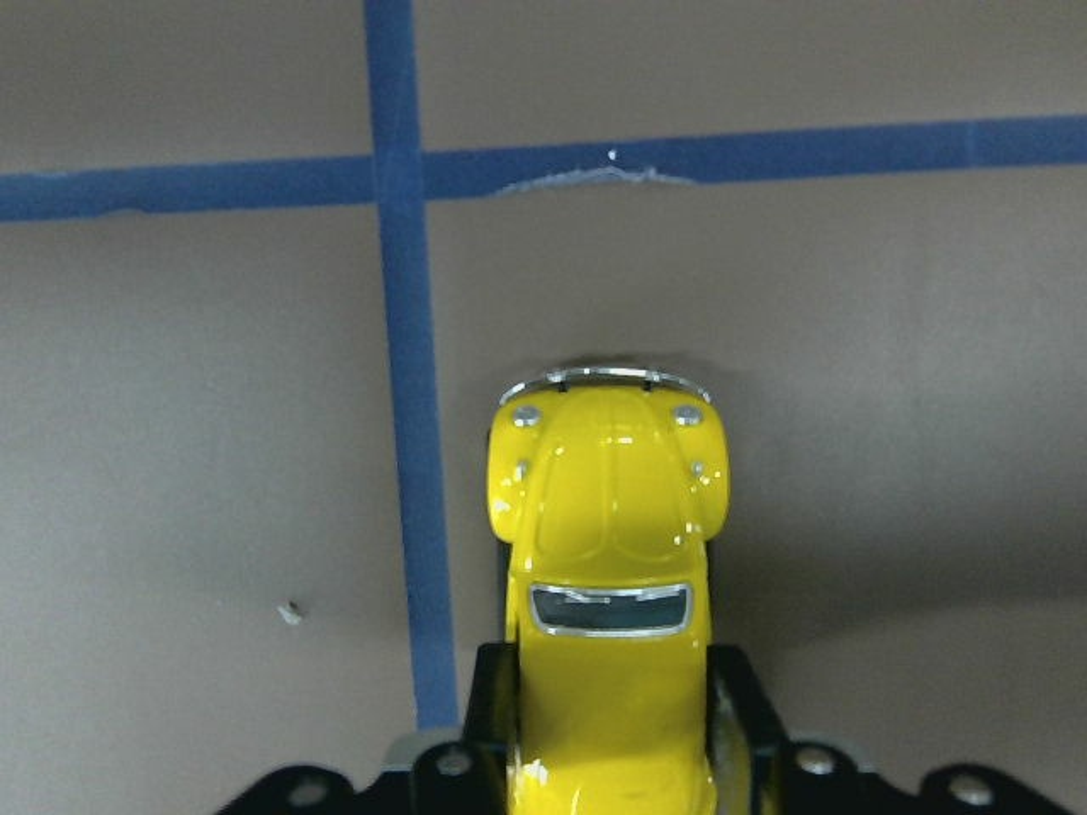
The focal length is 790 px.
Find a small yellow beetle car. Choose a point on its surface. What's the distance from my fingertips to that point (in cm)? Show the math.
Where the fingertips would meet: pixel (609, 693), depth ~ 16.0 cm
Small yellow beetle car: pixel (608, 457), depth ~ 14.7 cm
Forward = object depth - fingertip depth = 14.7 - 16.0 = -1.3 cm
Right of the fingertips ~ -0.1 cm
Down from the fingertips ~ -4.9 cm
Total distance = sqrt(forward**2 + right**2 + down**2) = sqrt((-1.3)**2 + (-0.1)**2 + (-4.9)**2) = 5.1 cm
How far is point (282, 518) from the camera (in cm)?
17.8
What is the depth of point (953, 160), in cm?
16.4
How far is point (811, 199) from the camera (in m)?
0.166
